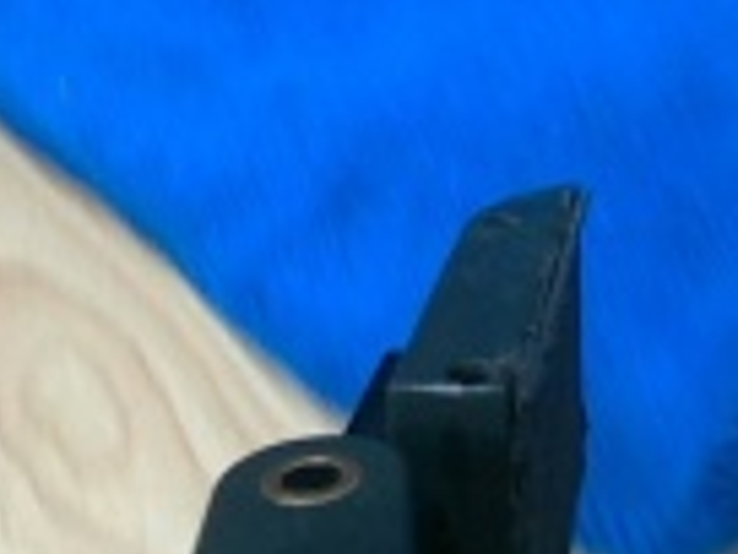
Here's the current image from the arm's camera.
1. Estimate depth: pixel (111, 372). Report lengths in mm. A rough figure will do. Format: JSON
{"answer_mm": 182}
2. Please determine how far apart pixel (344, 464) and pixel (393, 312) are. Report lengths in mm. A rough figure will do. Format: JSON
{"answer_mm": 88}
3. Can you tell how far pixel (290, 502) is from the camera? Report lengths in mm. A rough figure will do. Format: JSON
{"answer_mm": 70}
